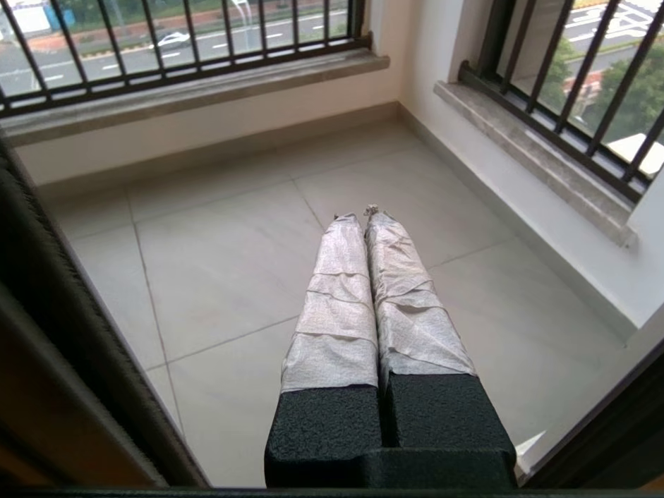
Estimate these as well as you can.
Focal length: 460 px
Q: Check whether the spot at pixel 347,142 lies at a greater depth than the spot at pixel 89,231.
A: Yes
Q: What is the distance between the camera and the spot at pixel 182,417?
A: Approx. 113 cm
Q: When you look at this photo, can you tell me which of the two, the spot at pixel 535,77 or the spot at pixel 249,401, is positioned farther away from the camera that took it?
A: The spot at pixel 535,77
Q: What is the depth value of the spot at pixel 449,20?
A: Approx. 162 cm
Q: Can you estimate how far the spot at pixel 535,77 is from the spot at pixel 347,142?
A: Approx. 75 cm
Q: How far does the spot at pixel 62,201 lie from the point of view of this shot?
A: Approx. 165 cm
